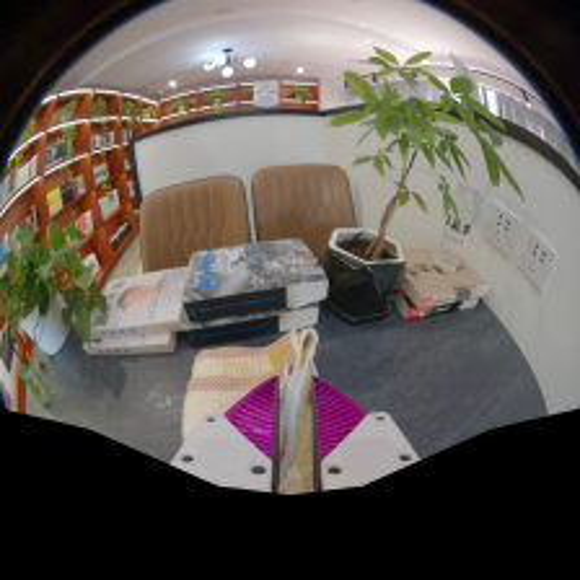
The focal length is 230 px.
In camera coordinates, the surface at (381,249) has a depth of 0.361 metres.
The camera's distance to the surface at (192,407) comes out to 0.206 metres.
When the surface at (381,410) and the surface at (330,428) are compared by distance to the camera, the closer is the surface at (330,428).
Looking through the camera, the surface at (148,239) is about 0.682 metres away.
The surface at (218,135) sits 0.988 metres from the camera.
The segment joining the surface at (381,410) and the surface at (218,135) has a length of 1.346 metres.
